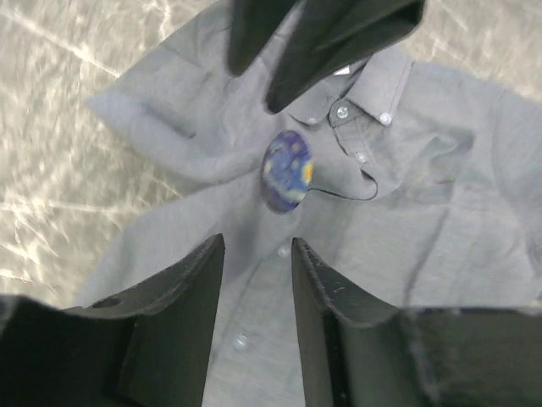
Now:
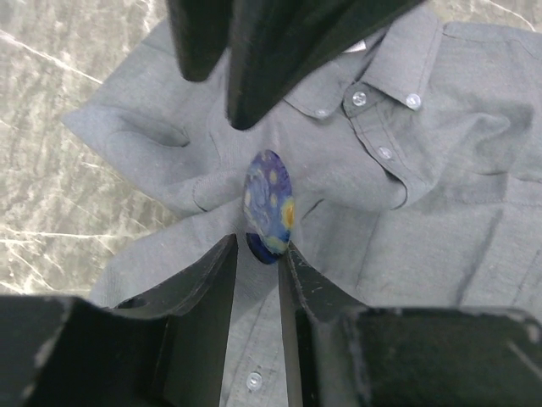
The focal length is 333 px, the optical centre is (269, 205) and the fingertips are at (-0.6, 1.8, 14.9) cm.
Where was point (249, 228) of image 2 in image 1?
[268, 189]
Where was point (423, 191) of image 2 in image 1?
[389, 188]
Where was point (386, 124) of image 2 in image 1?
[362, 135]
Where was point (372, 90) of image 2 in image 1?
[353, 106]
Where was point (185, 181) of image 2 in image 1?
[204, 159]
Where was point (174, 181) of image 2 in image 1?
[194, 158]
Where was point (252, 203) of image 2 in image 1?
[273, 170]
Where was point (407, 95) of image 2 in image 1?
[381, 113]
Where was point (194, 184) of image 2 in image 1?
[213, 161]
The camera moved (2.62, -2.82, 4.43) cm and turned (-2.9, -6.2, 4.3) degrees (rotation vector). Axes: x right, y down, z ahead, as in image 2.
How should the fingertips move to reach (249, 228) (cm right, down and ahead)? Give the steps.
In image 1: (268, 189)
Lens distortion: small
With the camera's turn undone = (268, 189) rotated by (2.9, 6.2, -4.3) degrees = (302, 171)
Disparity in y = 171 − 228 = -57 px
Pixels from centre = 171 − 205 = -34 px
Depth = (focal length × move down − pixels from centre × move ahead) ÷ disparity = (333 × (-2.82) − (-34) × 4.43) ÷ (-57) = (-939.06 − (-150.62)) ÷ (-57) = -788.44 ÷ (-57) = 13.8 cm
Right of the camera = (x − centre x) × depth ÷ focal length = (249 − 269) × 13.8 ÷ 333 = -0.8 cm
Down from the camera = (y − centre y) × depth ÷ focal length = (228 − 205) × 13.8 ÷ 333 = 1.0 cm
From the fingertips = (right, down, depth) − fingertips = (-0.8, 1.0, 13.8) − (-0.6, 1.8, 14.9) = (-0.2, -0.8, -1.1) cm
Between the fingers? maybe
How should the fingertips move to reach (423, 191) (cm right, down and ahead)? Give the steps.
In image 1: (389, 188)
Lens distortion: small
With the camera's turn undone = (389, 188) rotated by (2.9, 6.2, -4.3) degrees = (430, 159)
Disparity in y = 159 − 191 = -32 px
Pixels from centre = 159 − 205 = -46 px
Depth = (focal length × move down − pixels from centre × move ahead) ÷ disparity = (333 × (-2.82) − (-46) × 4.43) ÷ (-32) = (-939.06 − (-203.78)) ÷ (-32) = -735.28 ÷ (-32) = 23.0 cm
Right of the camera = (x − centre x) × depth ÷ focal length = (423 − 269) × 23.0 ÷ 333 = 10.6 cm
Down from the camera = (y − centre y) × depth ÷ focal length = (191 − 205) × 23.0 ÷ 333 = -1.0 cm
From the fingertips = (right, down, depth) − fingertips = (10.6, -1.0, 23.0) − (-0.6, 1.8, 14.9) = (11.2, -2.8, 8.1) cm
Between the fingers? no
